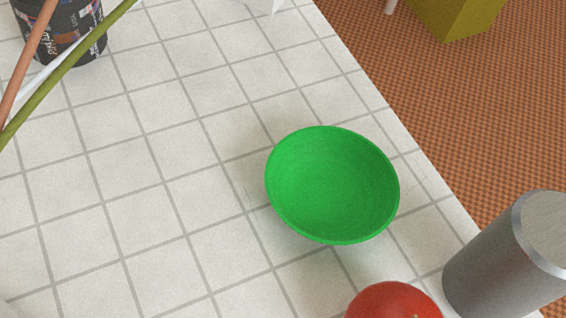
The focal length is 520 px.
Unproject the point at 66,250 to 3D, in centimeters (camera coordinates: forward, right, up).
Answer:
(41.2, -17.8, -7.6)

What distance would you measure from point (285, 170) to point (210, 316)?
0.477 ft

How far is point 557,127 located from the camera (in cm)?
151.4

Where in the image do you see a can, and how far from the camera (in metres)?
[527,259], 0.339 metres

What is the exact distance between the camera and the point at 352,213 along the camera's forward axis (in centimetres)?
46.6

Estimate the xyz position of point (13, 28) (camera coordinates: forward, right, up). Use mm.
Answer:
(531, -288, 139)

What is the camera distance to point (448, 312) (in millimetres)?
434

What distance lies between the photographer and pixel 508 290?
368mm

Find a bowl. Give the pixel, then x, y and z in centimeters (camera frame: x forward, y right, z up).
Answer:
(332, 185), at (47.9, 4.5, -2.4)

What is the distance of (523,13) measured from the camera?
1774 millimetres

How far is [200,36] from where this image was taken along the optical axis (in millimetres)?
563

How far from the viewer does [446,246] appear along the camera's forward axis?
1.530ft

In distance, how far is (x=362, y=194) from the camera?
18.73 inches
